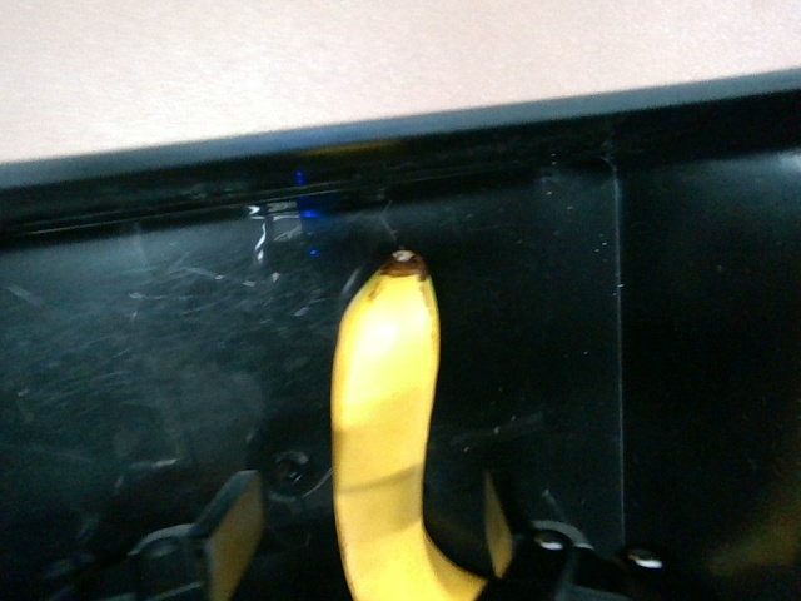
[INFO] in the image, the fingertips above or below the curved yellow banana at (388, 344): below
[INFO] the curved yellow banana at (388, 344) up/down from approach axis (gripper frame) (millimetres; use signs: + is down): -49
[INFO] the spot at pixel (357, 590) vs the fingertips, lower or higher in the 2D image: lower
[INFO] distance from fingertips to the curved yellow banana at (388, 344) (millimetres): 49
